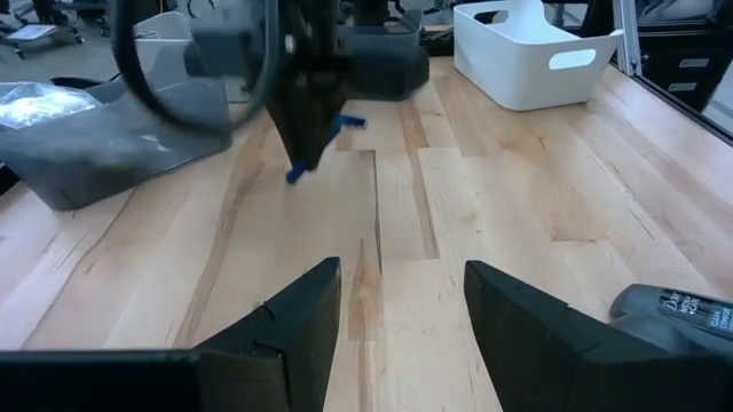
Need depth of the surface at (x=330, y=190) from the camera. Answer: approx. 33.9 cm
Need depth of the surface at (x=479, y=58) from the camera. Answer: approx. 47.7 cm
Need depth of the surface at (x=198, y=242) from the camera. Answer: approx. 29.3 cm
Need depth of the surface at (x=441, y=351) from the camera. Answer: approx. 21.7 cm
Need depth of the surface at (x=542, y=364) from the camera. Answer: approx. 6.8 cm
Need depth of the surface at (x=91, y=310) from the camera. Answer: approx. 24.5 cm
